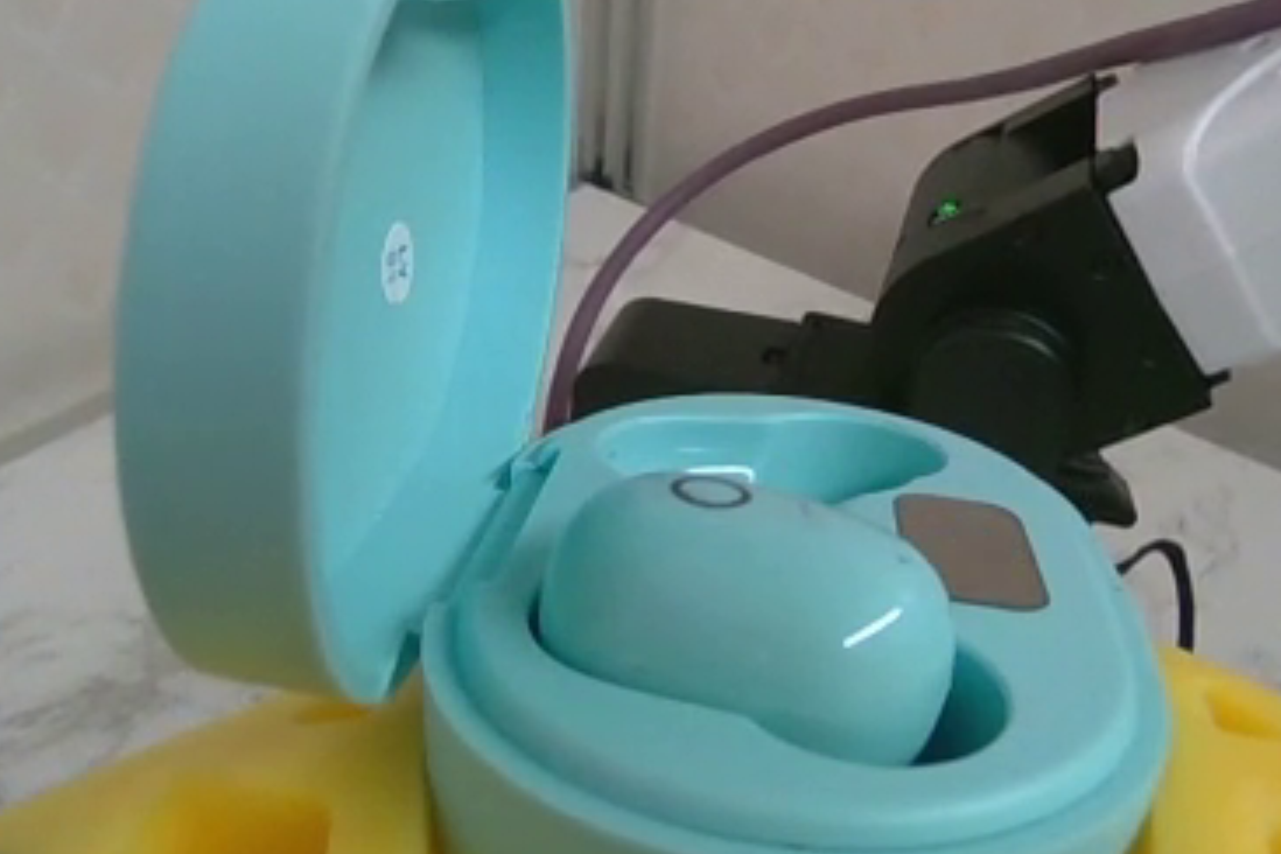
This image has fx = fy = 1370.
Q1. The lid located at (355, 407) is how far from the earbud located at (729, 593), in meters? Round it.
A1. About 0.03 meters.

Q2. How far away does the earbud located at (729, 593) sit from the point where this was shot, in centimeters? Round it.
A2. About 6 centimeters.

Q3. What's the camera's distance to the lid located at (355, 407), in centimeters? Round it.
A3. About 8 centimeters.

